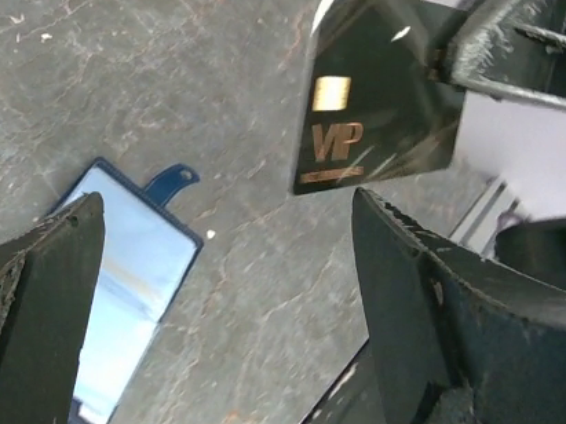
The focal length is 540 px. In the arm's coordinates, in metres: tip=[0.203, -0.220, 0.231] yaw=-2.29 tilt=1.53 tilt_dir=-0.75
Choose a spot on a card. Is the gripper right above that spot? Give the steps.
Card: at (378, 102)
Spot straight below the gripper: (226, 209)
Offset right in the image ≈ 0.025 m
Offset up in the image ≈ 0.022 m
Image right, in the arm's axes = (cos(yaw), sin(yaw)) = (cos(-2.29), sin(-2.29)) = (-0.659, -0.752)
Image up, in the arm's axes = (-sin(yaw), cos(yaw)) = (0.752, -0.659)
Move = offset right × image right + offset up × image up = 0.025 × (-0.659, -0.752) + 0.022 × (0.752, -0.659) = (0.000, -0.033) m
Target = tip + move = (0.203, -0.220) + (0.000, -0.033) = (0.203, -0.253) m
Distance to move = √(0.000² + (-0.033)²) = 0.033 m
Lined up (within 0.02 m)? 0.033 ≥ 0.02, so no
